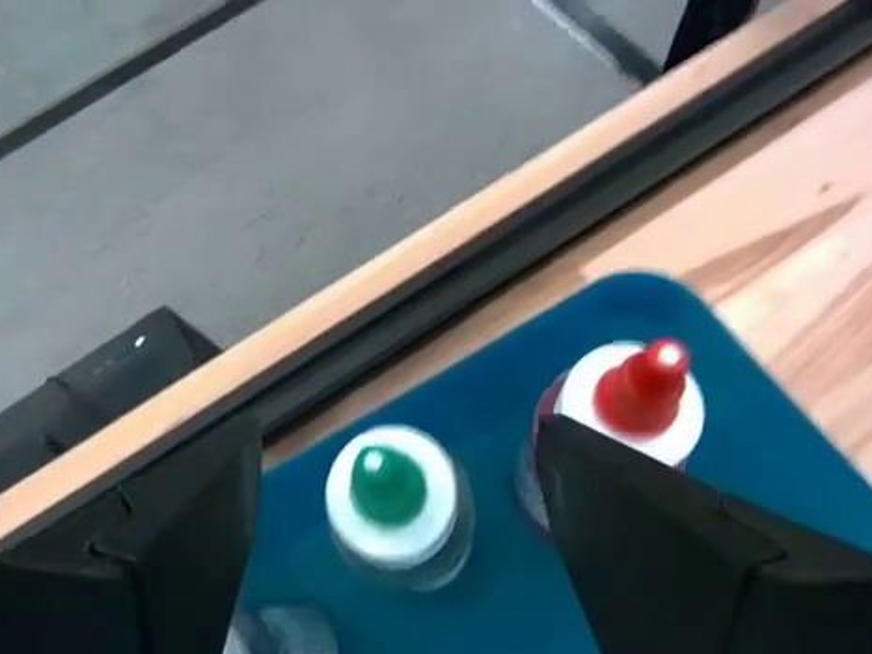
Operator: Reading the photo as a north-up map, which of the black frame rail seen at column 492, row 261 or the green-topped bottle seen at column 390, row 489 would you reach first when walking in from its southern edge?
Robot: the green-topped bottle
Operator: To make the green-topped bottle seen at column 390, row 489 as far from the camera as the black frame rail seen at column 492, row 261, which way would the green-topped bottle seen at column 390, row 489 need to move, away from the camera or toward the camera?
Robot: away from the camera
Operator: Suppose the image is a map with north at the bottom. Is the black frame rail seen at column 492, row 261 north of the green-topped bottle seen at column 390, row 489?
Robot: no
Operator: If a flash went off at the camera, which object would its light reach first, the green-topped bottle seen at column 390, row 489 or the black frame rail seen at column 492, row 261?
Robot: the green-topped bottle
